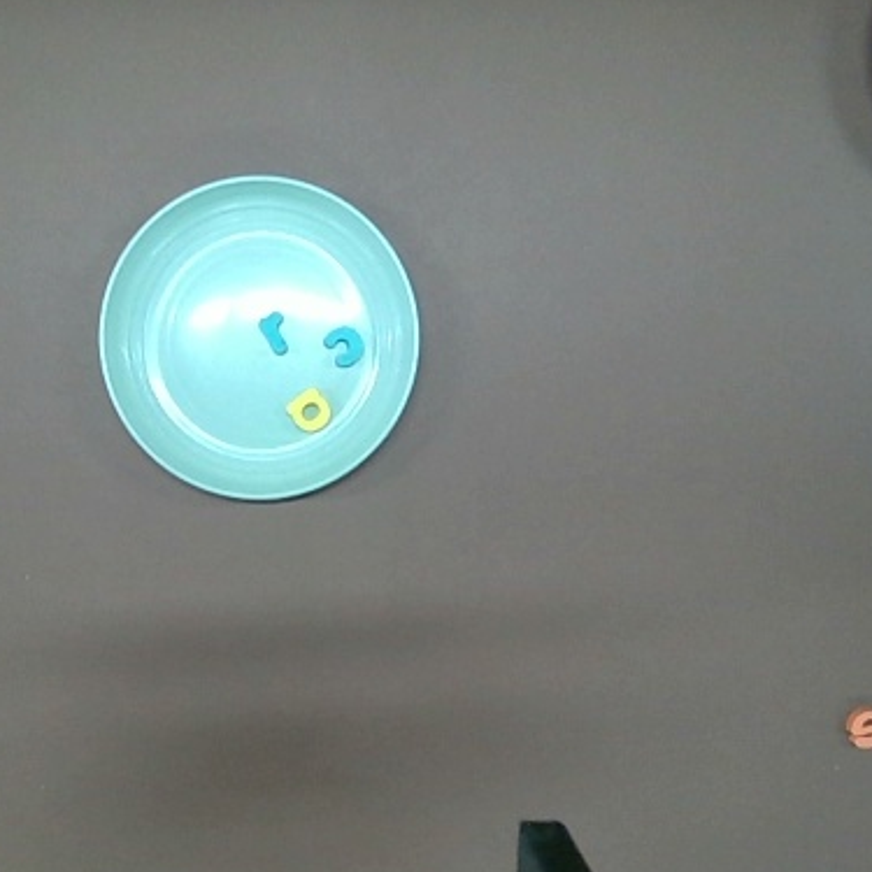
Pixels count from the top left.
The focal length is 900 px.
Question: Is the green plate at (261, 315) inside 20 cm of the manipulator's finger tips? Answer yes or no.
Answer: No

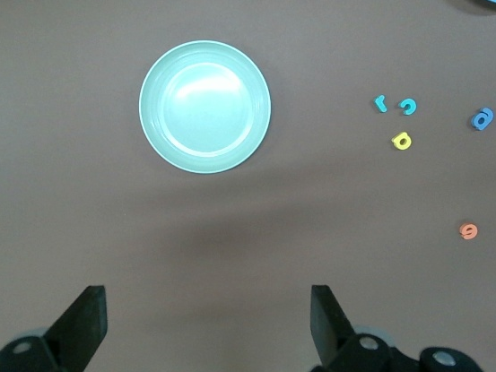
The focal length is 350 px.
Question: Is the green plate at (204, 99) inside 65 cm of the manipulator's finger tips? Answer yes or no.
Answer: Yes

